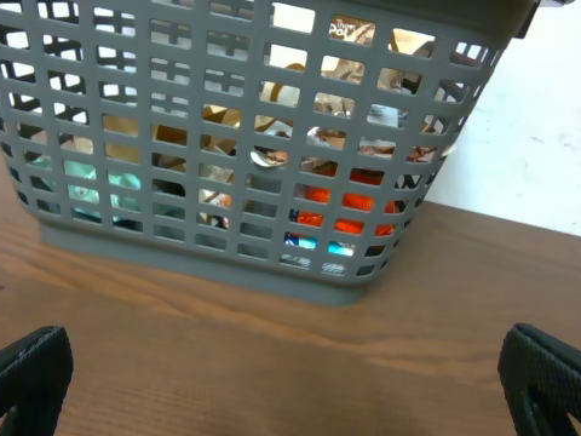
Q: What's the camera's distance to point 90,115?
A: around 272 mm
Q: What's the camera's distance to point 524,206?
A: around 610 mm
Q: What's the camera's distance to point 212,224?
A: around 320 mm
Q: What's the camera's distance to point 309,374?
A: around 299 mm
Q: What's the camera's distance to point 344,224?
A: around 314 mm
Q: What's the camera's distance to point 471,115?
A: around 555 mm
